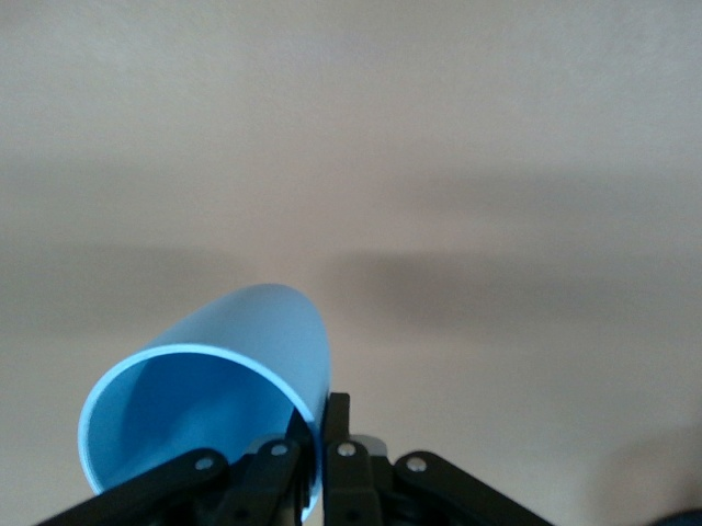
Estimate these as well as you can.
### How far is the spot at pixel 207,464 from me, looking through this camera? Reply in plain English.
Along the camera's viewing axis, the spot at pixel 207,464 is 11 centimeters out.

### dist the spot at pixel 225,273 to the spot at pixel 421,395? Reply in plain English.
The segment joining the spot at pixel 225,273 and the spot at pixel 421,395 has a length of 21 centimeters.

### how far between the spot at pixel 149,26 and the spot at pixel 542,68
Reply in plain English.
The straight-line distance between the spot at pixel 149,26 and the spot at pixel 542,68 is 28 centimeters.

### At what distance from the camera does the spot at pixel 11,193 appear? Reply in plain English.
From where the picture was taken, the spot at pixel 11,193 is about 34 centimeters away.

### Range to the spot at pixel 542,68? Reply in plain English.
Seen from the camera, the spot at pixel 542,68 lies at a depth of 30 centimeters.

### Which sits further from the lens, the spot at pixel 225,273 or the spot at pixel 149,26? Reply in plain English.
Of the spot at pixel 149,26 and the spot at pixel 225,273, the one farther from the camera is the spot at pixel 225,273.

